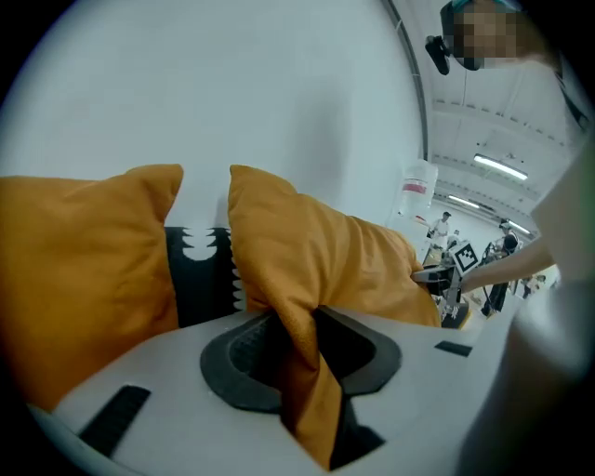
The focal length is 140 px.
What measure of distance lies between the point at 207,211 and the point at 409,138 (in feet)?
5.60

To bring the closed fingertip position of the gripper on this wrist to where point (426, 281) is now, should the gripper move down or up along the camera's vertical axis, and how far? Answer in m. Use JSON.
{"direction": "down", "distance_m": 0.057}

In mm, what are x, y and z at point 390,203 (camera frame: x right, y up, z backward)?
(734, 269, -1002)

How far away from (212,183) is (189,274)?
144 millimetres

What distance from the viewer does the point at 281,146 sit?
25.8 cm

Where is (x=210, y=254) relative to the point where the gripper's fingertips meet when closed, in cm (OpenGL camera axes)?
(-13.1, 2.9, -6.5)

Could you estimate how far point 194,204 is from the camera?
0.19 m

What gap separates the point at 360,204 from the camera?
1.942 feet

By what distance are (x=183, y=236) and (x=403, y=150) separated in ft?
4.74

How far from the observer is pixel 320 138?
1.044 ft

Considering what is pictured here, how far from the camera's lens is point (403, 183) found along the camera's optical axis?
0.95 metres

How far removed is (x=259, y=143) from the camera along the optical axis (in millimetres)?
227

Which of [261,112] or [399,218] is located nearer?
[261,112]

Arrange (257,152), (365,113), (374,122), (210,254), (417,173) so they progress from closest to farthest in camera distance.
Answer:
(210,254), (257,152), (365,113), (374,122), (417,173)

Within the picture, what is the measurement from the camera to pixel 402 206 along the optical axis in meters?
0.98

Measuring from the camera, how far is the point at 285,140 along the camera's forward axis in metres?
0.26

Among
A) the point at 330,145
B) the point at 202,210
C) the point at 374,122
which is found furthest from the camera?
the point at 374,122

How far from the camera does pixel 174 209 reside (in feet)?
0.56

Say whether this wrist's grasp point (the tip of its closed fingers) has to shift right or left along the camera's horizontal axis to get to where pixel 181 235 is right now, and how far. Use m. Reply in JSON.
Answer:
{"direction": "left", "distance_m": 0.169}

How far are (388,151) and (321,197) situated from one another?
2.155 feet

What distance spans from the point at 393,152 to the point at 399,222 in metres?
0.51

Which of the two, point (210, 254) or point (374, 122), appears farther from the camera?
point (374, 122)

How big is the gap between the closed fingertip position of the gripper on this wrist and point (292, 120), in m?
0.33

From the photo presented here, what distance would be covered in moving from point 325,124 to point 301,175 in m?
0.17

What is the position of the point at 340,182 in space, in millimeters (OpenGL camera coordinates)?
(135, 178, -438)

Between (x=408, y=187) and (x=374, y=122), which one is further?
(x=408, y=187)

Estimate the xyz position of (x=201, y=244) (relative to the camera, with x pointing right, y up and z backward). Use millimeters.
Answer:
(-137, -11, -172)
